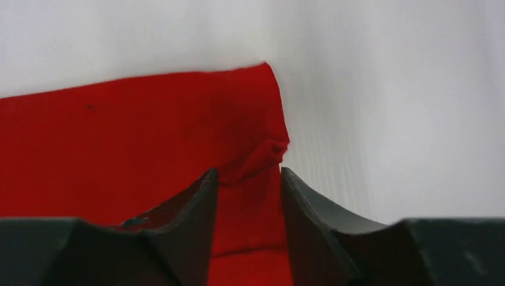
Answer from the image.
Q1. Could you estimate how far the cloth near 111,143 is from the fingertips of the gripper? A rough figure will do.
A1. 4 inches.

